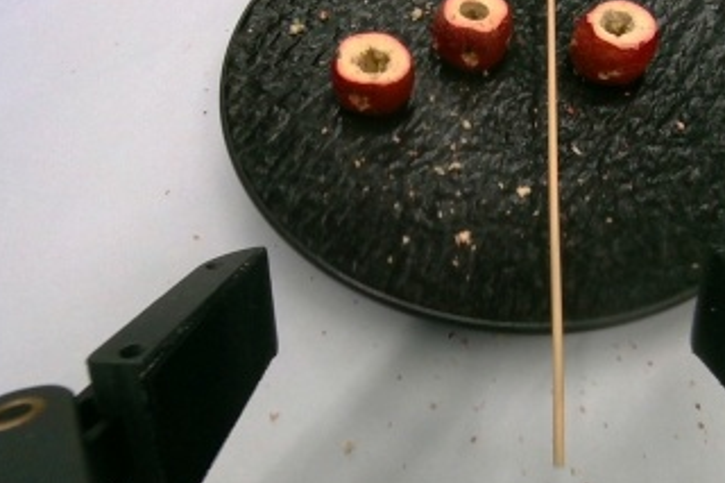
the red hollowed fruit at [615, 41] real width	30 millimeters
distance camera to the red hollowed fruit at [615, 41]	174 millimeters
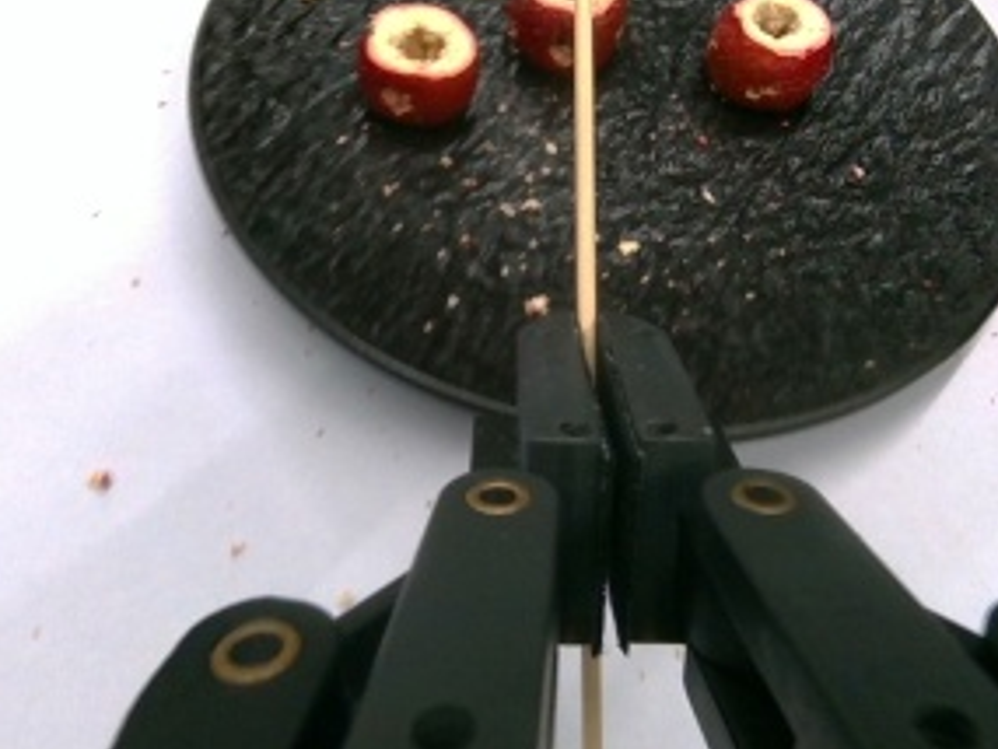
distance camera to the red hollowed fruit at [418, 50]	189 millimeters
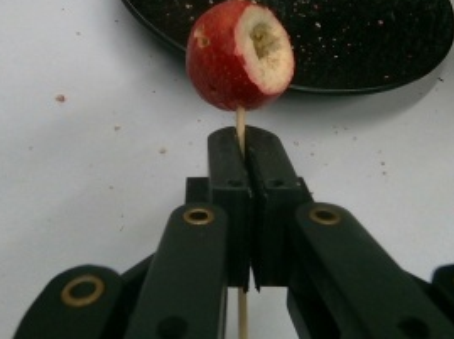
distance camera to the red cored fruit at [238, 56]	78 millimeters
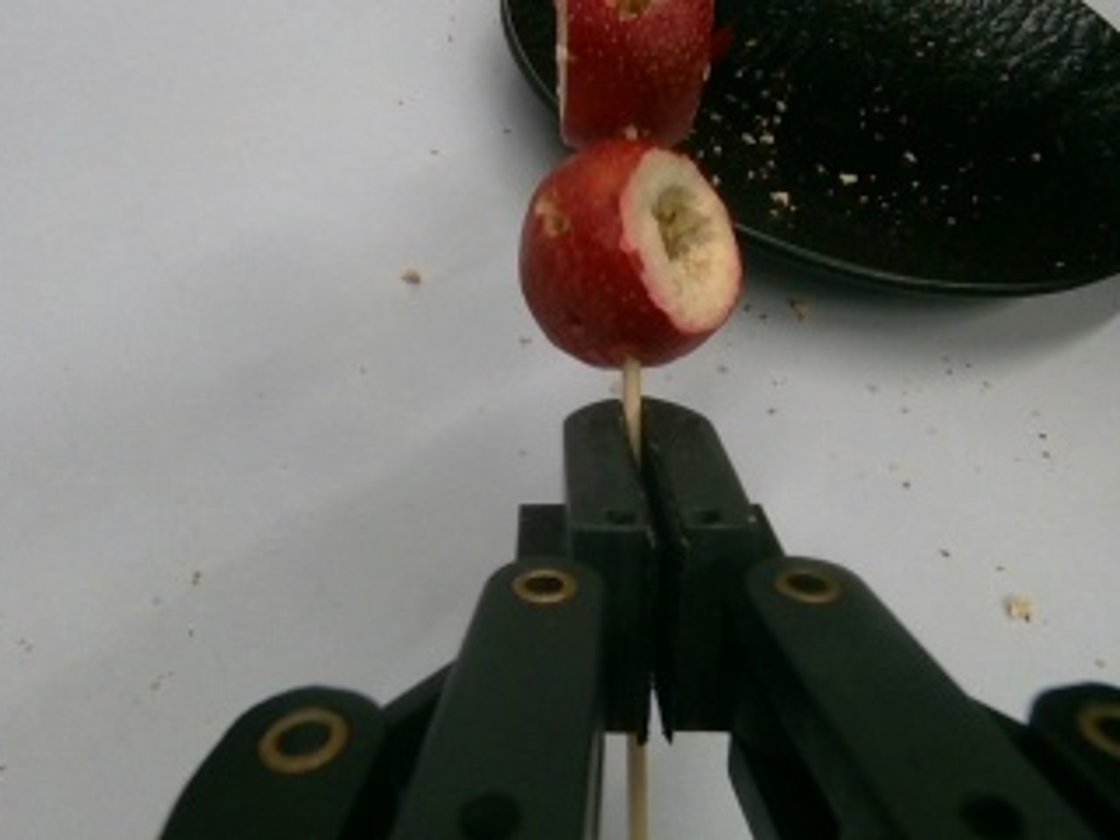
distance camera to the red cored fruit at [631, 271]	80 millimeters
